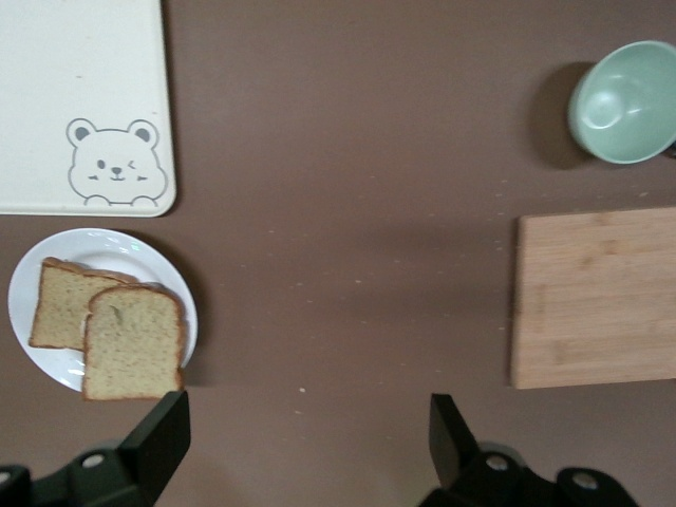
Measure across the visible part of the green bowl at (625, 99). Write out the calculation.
Physical size ≈ 11.8 cm
Opposite edges: (621, 47), (621, 164)
Size in pixels = 164 - 47 = 117 px
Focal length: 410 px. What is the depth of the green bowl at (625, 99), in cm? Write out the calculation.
Distance from the camera = focal length × physical size / size in pixels = 410 × 11.8 / 117 = 41.4 cm
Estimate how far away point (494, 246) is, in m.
0.514
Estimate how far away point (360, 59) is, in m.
0.457
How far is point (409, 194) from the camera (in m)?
0.497
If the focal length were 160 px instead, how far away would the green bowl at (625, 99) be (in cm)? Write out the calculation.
Distance from the camera = focal length × physical size / size in pixels = 160 × 11.8 / 117 = 16.1 cm
